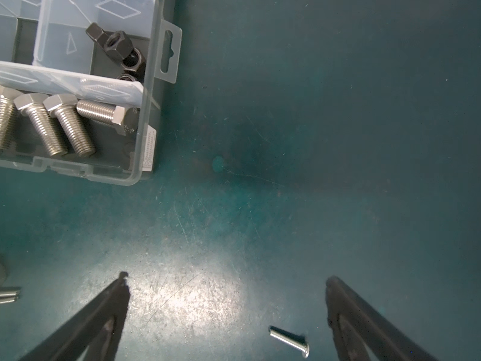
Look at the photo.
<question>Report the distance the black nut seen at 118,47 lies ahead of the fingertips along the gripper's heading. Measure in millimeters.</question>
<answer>~140 mm</answer>
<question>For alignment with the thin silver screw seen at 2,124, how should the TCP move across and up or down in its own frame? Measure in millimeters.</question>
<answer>Left by 189 mm, up by 45 mm</answer>
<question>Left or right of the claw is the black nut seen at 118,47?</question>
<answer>Left</answer>
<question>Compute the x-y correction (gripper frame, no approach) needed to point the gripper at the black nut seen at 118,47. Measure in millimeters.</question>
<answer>Left by 89 mm, up by 101 mm</answer>
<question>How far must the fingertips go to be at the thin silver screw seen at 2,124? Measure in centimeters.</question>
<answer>~22.4 cm</answer>
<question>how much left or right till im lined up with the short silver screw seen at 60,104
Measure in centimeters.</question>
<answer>Left by 13.7 cm</answer>
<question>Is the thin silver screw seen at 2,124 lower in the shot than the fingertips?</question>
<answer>No</answer>
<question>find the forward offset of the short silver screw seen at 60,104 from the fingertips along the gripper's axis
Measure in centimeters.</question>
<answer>~11.6 cm</answer>
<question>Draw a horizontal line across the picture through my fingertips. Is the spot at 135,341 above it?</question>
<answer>No</answer>
